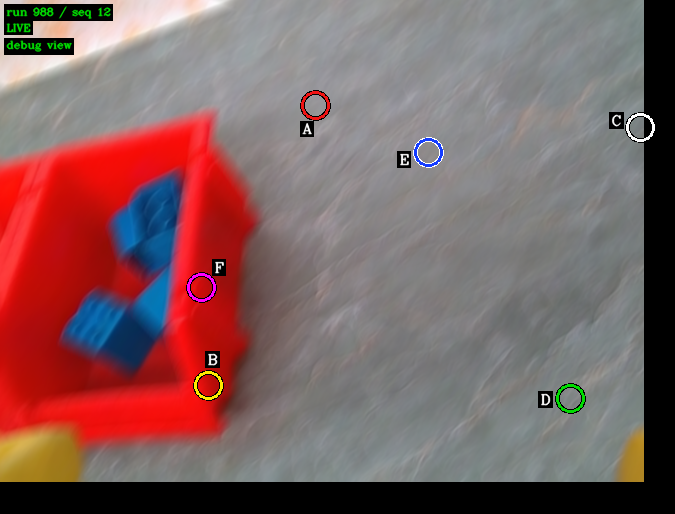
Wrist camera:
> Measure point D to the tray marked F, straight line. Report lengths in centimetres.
19.0 centimeters
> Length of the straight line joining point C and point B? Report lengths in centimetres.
29.6 centimeters
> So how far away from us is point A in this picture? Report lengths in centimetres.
42.1 centimeters
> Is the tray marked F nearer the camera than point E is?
yes
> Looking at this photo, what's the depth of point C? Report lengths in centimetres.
32.1 centimeters
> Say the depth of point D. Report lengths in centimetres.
25.3 centimeters
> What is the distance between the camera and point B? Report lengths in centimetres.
26.7 centimeters
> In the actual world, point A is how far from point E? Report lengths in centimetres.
10.8 centimeters
